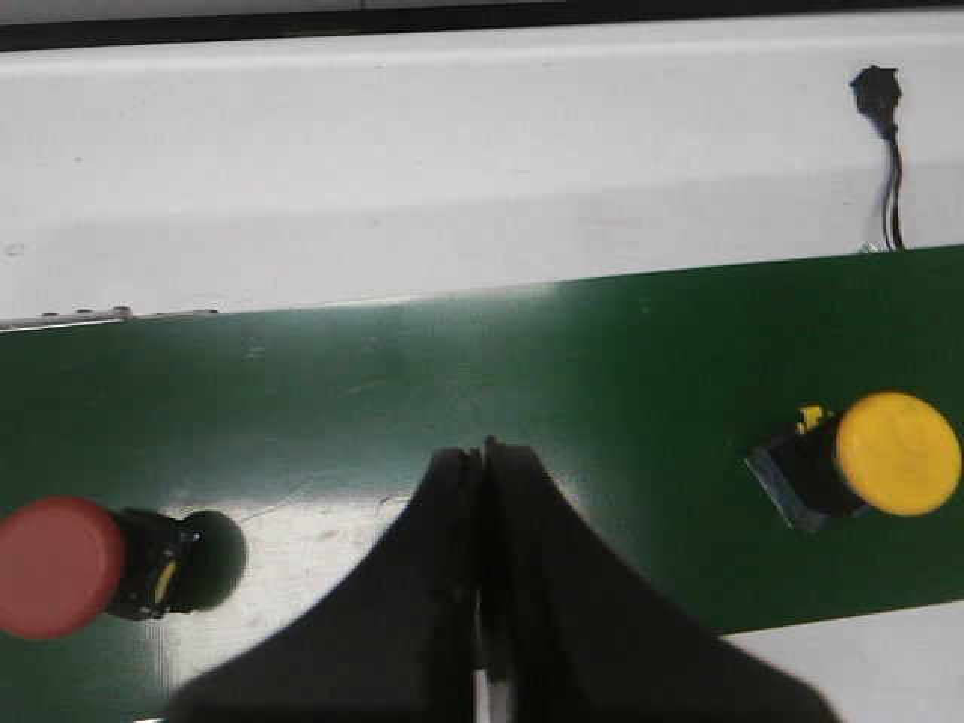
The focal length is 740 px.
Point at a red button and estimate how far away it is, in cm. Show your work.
Position in the image: (62, 543)
Edges: (62, 496), (62, 636)
Size in pixels = 636 - 496 = 140 px
Actual size ≈ 3.8 cm
Distance from the camera = focal length * actual size / size in pixels = 740 * 3.8 / 140 = 20.1 cm
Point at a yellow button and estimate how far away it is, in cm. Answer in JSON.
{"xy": [898, 451], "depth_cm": 22.8}
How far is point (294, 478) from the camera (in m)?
0.28
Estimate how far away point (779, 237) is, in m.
0.40
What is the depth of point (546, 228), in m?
0.39
